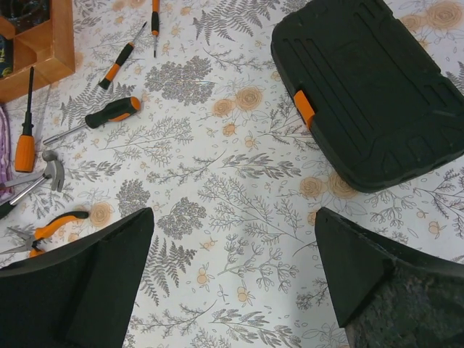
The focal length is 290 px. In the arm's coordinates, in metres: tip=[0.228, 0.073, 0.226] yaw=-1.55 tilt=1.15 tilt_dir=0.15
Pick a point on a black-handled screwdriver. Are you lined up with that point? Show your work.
Black-handled screwdriver: pixel (119, 109)
Going straight down, the gripper lands at: (283, 235)
Offset right in the image ~ -0.243 m
Offset up in the image ~ 0.196 m
Image right, in the arm's axes = (cos(yaw), sin(yaw)) = (cos(-1.55), sin(-1.55)) = (0.021, -1.000)
Image up, in the arm's axes = (-sin(yaw), cos(yaw)) = (1.000, 0.021)
Move = offset right * image right + offset up * image up = -0.243 * (0.021, -1.000) + 0.196 * (1.000, 0.021) = (0.191, 0.247) m
New position = tip + move = (0.228, 0.073) + (0.191, 0.247) = (0.419, 0.320) m
Length of the move = sqrt(0.191**2 + 0.247**2) = 0.312 m
Lined up (within 0.02 m)? 0.312 >= 0.02, so no
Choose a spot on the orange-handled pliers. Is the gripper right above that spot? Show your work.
Orange-handled pliers: pixel (46, 232)
Going straight down, the gripper lands at: (283, 235)
Offset right in the image ~ -0.362 m
Offset up in the image ~ 0.008 m
Image right, in the arm's axes = (cos(yaw), sin(yaw)) = (cos(-1.55), sin(-1.55)) = (0.021, -1.000)
Image up, in the arm's axes = (-sin(yaw), cos(yaw)) = (1.000, 0.021)
Move = offset right * image right + offset up * image up = -0.362 * (0.021, -1.000) + 0.008 * (1.000, 0.021) = (0.000, 0.362) m
New position = tip + move = (0.228, 0.073) + (0.000, 0.362) = (0.228, 0.435) m
Length of the move = sqrt(0.000**2 + 0.362**2) = 0.362 m
Lined up (within 0.02 m)? 0.362 >= 0.02, so no
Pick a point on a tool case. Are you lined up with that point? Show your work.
Tool case: pixel (379, 109)
Going straight down, the gripper lands at: (283, 235)
Offset right in the image ~ 0.115 m
Offset up in the image ~ 0.126 m
Image right, in the arm's axes = (cos(yaw), sin(yaw)) = (cos(-1.55), sin(-1.55)) = (0.021, -1.000)
Image up, in the arm's axes = (-sin(yaw), cos(yaw)) = (1.000, 0.021)
Move = offset right * image right + offset up * image up = 0.115 * (0.021, -1.000) + 0.126 * (1.000, 0.021) = (0.128, -0.112) m
New position = tip + move = (0.228, 0.073) + (0.128, -0.112) = (0.356, -0.039) m
Length of the move = sqrt(0.128**2 + (-0.112)**2) = 0.170 m
Lined up (within 0.02 m)? 0.170 >= 0.02, so no
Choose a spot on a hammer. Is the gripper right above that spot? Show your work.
Hammer: pixel (54, 172)
Going straight down, the gripper lands at: (283, 235)
Offset right in the image ~ -0.366 m
Offset up in the image ~ 0.105 m
Image right, in the arm's axes = (cos(yaw), sin(yaw)) = (cos(-1.55), sin(-1.55)) = (0.021, -1.000)
Image up, in the arm's axes = (-sin(yaw), cos(yaw)) = (1.000, 0.021)
Move = offset right * image right + offset up * image up = -0.366 * (0.021, -1.000) + 0.105 * (1.000, 0.021) = (0.097, 0.368) m
New position = tip + move = (0.228, 0.073) + (0.097, 0.368) = (0.325, 0.441) m
Length of the move = sqrt(0.097**2 + 0.368**2) = 0.381 m
Lined up (within 0.02 m)? 0.381 >= 0.02, so no
